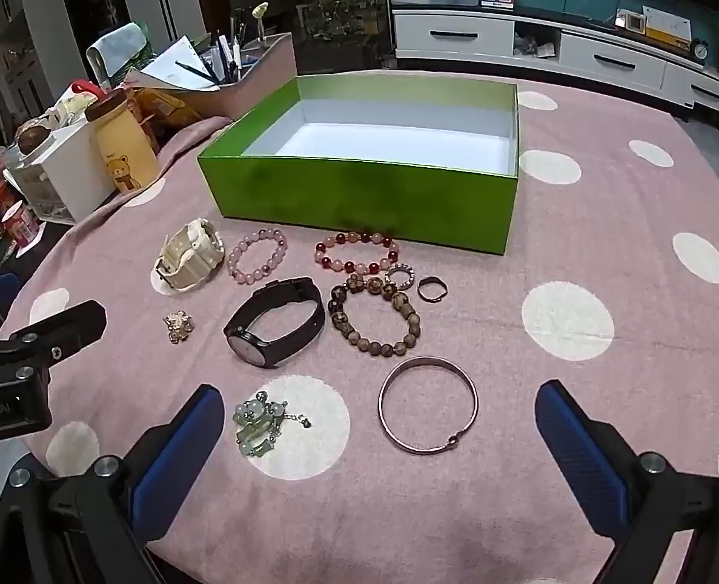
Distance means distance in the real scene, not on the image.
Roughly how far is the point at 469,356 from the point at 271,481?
145 mm

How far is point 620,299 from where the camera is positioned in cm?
23.6

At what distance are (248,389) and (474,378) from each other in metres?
0.147

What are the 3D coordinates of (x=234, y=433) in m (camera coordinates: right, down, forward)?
(-0.080, 0.090, 0.216)

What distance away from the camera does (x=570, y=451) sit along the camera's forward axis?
3.02 inches

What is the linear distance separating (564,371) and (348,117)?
1.270 ft

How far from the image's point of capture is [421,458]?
194 mm

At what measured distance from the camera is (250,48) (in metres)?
0.526

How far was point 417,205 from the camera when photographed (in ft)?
0.881

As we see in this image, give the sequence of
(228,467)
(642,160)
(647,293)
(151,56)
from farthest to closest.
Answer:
(151,56) > (642,160) > (647,293) > (228,467)

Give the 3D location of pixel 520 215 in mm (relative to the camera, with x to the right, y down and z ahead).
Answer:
(143, -68, 307)

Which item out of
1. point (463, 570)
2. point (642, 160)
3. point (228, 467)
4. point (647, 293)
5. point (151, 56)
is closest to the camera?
point (463, 570)

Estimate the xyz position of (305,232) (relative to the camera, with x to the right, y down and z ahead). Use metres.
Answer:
(-0.048, -0.053, 0.325)

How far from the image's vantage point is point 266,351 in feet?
0.747

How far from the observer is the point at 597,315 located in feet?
0.759

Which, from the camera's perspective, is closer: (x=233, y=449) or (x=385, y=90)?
(x=233, y=449)

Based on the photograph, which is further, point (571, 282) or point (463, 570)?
point (571, 282)

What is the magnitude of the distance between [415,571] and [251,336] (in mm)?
168

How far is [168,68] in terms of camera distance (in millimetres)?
501

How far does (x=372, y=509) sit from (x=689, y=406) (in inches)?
8.74

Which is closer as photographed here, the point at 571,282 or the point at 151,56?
the point at 571,282

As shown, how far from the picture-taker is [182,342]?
10.46 inches
